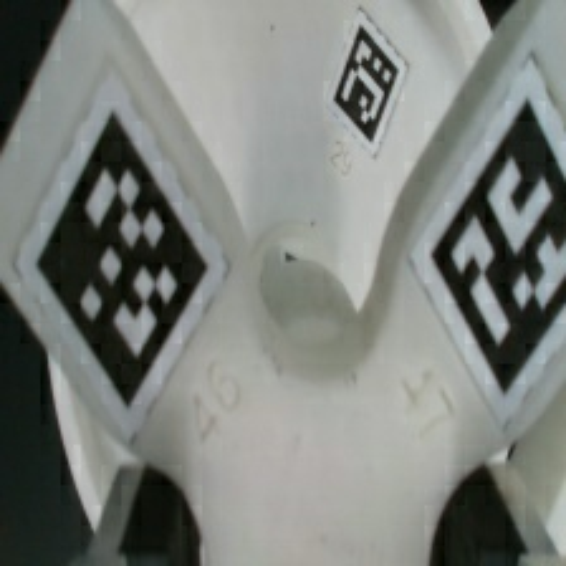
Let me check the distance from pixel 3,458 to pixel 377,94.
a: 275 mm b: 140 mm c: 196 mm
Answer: c
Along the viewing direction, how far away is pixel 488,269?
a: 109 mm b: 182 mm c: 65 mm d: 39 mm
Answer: c
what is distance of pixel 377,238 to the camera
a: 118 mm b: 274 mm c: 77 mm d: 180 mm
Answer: d
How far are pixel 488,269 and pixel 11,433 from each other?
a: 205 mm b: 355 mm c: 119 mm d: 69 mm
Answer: a
